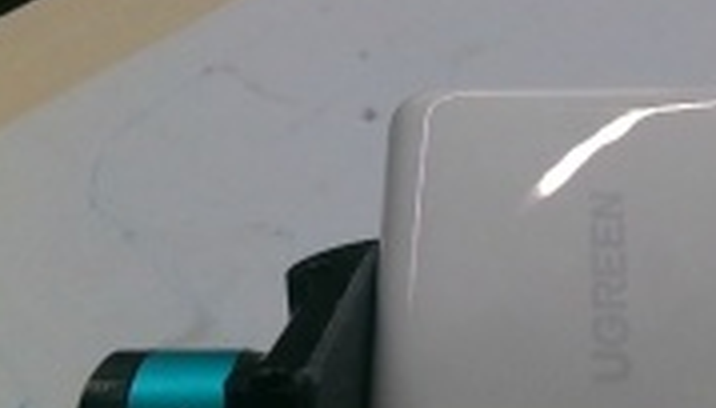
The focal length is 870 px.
What distance is the spot at pixel (110, 234) from the camera at? Answer in m.
=> About 0.311 metres
Where along the depth axis is the spot at pixel (526, 82), counting from the camera? Answer in m.
=> About 0.330 metres
Measure the straight-line distance from the spot at pixel (526, 82) to the spot at pixel (242, 106). Answer in m.
=> About 0.106 metres
closer to camera: the spot at pixel (418, 42) or the spot at pixel (266, 270)?
=> The spot at pixel (266, 270)
Give me the direct distance from the spot at pixel (418, 42) to the spot at pixel (350, 150). Answer in m.
=> About 0.059 metres
Work out how far the spot at pixel (242, 106) is from the camera's viewpoint. Answer in m.
=> About 0.340 metres
Work out how far the spot at pixel (106, 186) is from the camera's viewpoint. Answer in m.
=> About 0.326 metres
